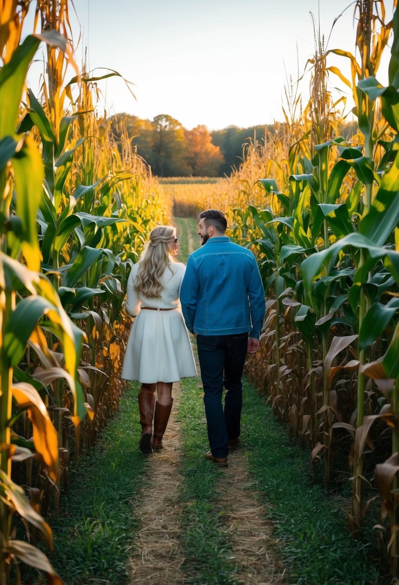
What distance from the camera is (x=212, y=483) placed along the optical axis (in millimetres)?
4203

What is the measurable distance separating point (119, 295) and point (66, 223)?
7.20 feet

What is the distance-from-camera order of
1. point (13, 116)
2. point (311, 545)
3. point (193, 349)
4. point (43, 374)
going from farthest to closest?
point (193, 349)
point (311, 545)
point (43, 374)
point (13, 116)

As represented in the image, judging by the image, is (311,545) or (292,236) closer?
(311,545)

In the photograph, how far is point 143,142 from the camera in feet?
183

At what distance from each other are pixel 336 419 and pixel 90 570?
2038 mm

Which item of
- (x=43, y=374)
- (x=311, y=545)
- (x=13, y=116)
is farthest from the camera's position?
(x=311, y=545)

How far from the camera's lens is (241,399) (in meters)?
4.89

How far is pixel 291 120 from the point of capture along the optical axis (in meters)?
5.63

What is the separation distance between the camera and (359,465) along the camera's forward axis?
3.08 meters

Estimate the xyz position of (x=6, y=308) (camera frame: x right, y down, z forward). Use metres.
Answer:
(-0.78, 0.07, 2.21)

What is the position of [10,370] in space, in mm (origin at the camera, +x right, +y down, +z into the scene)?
(-773, 318, 2234)

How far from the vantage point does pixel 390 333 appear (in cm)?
321

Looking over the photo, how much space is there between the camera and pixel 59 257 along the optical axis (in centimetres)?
423

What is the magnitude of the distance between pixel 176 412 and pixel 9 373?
13.3 feet

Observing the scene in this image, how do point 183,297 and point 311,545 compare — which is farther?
point 183,297

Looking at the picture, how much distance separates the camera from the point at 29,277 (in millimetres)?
1822

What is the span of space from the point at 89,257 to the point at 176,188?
38.0m

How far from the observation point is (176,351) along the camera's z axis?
16.2ft

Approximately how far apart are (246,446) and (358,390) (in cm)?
219

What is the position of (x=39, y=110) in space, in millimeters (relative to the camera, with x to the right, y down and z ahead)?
(-953, -1080, 3252)

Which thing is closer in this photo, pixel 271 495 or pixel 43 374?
pixel 43 374

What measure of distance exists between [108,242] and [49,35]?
3.53 m
